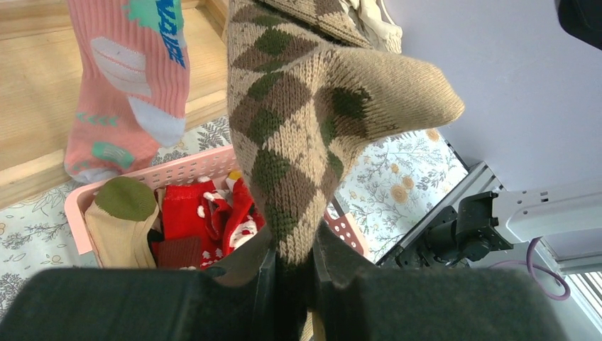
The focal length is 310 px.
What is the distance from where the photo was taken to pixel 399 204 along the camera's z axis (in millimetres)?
579

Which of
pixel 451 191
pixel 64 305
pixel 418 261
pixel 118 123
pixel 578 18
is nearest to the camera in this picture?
pixel 64 305

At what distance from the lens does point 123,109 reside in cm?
26.7

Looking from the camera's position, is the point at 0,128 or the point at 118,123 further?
the point at 0,128

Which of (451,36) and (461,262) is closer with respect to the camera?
(461,262)

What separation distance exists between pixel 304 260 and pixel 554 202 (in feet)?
1.446

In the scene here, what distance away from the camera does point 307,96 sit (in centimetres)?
10.0

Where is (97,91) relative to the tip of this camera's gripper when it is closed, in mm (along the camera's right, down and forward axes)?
(-168, -87, 102)

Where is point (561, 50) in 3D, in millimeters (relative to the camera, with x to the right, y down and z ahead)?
(490, -234, 570)

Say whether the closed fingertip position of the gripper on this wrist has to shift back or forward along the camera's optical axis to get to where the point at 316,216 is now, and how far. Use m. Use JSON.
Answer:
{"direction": "back", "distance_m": 0.052}

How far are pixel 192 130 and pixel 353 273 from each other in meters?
0.444

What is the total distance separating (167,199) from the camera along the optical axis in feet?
1.187

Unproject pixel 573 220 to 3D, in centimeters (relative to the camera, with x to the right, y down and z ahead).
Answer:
(33.7, 5.8, 37.5)

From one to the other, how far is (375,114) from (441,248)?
19.58 inches

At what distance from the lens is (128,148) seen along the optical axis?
31.3 cm

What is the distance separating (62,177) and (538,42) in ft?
2.697

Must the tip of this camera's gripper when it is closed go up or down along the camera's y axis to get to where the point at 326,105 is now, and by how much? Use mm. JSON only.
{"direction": "up", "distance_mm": 43}

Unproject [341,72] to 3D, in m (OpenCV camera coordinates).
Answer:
(0.013, -0.034, 0.103)

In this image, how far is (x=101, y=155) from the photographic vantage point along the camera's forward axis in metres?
0.318

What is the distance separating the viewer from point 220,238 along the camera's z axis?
0.370 m

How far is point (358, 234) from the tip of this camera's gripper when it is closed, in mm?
284

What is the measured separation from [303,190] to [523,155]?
781 mm

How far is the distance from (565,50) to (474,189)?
0.311 meters

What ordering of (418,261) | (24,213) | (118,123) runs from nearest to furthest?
(118,123)
(24,213)
(418,261)

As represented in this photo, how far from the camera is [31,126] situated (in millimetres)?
374

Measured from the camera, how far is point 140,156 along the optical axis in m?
0.332

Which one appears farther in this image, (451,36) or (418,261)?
(451,36)
